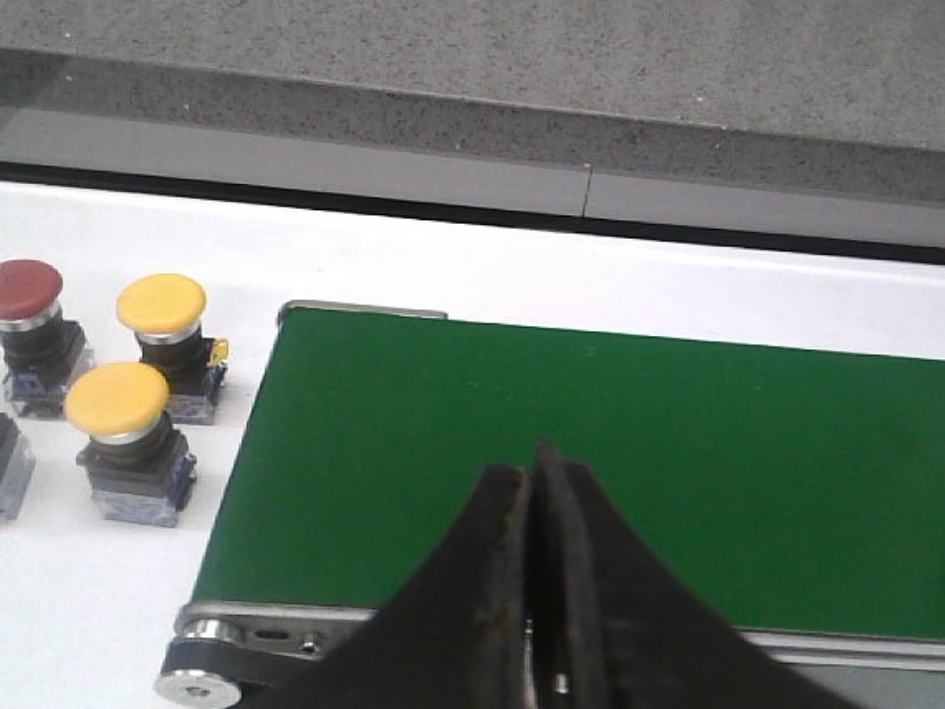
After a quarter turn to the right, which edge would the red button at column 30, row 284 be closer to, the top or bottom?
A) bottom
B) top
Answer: B
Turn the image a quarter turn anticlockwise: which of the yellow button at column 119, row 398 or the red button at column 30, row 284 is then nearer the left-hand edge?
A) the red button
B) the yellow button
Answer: A
